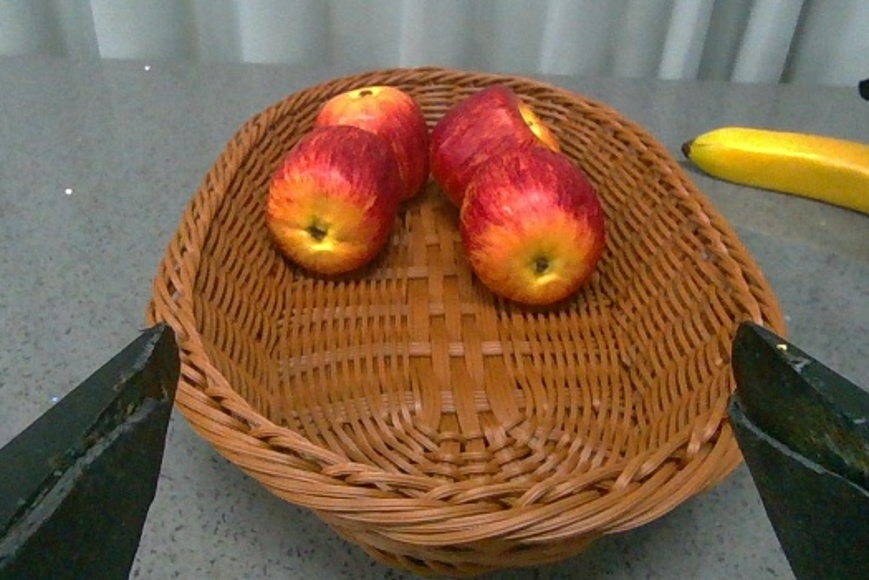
How far in the gripper's pointing direction does the red apple at 388,111 lie beyond the fingertips? Measure in cm. Leave out the unit.
25.9
How far to the left or right of where the gripper is pointing is the long yellow banana at 866,178? Measure in cm.
right: 29.5
how far in front of the tool tip is the long yellow banana at 866,178, along the approach
Measure in cm. Leave out the unit.
28.5
